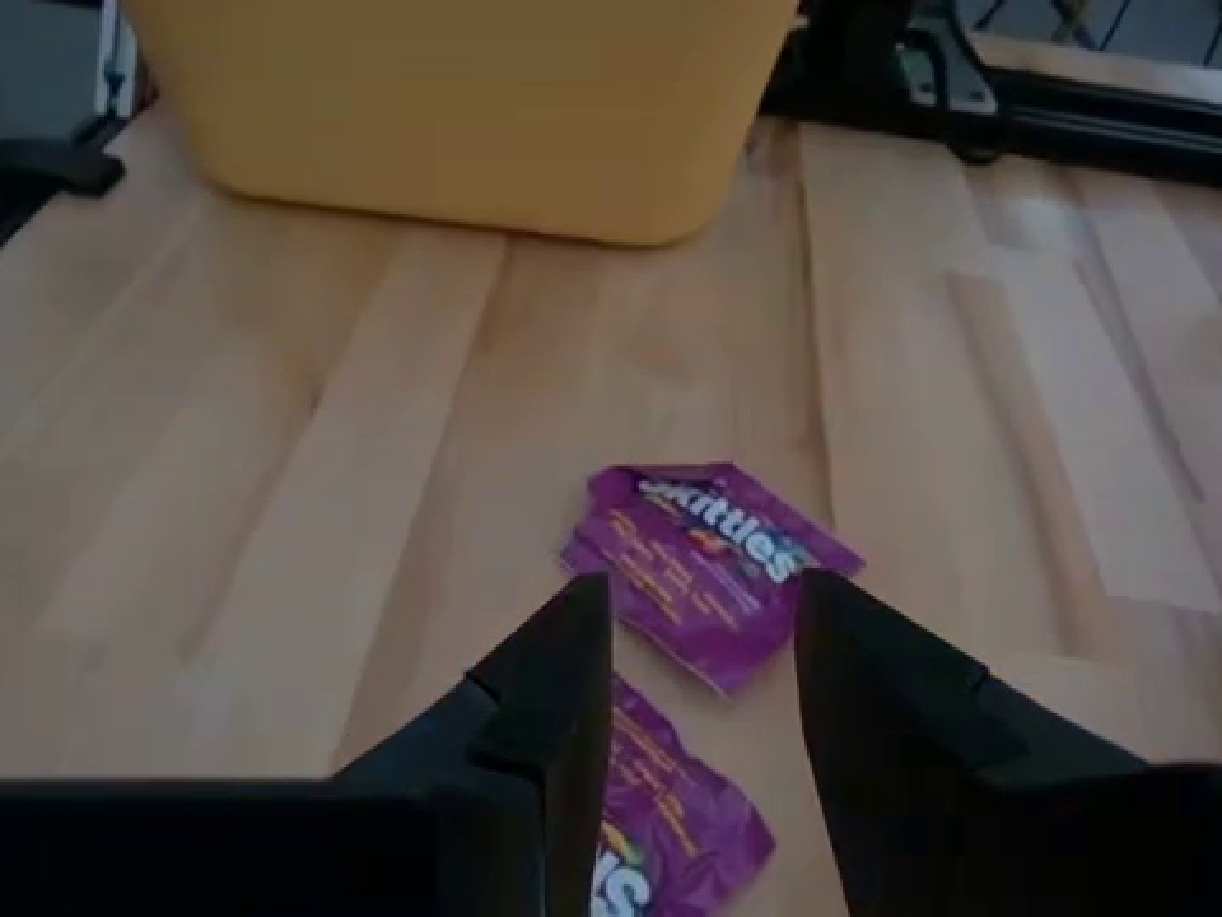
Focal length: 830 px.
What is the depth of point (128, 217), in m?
0.349
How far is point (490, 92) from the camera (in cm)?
30.6
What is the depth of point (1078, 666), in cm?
25.5
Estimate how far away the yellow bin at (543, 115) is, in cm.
33.3
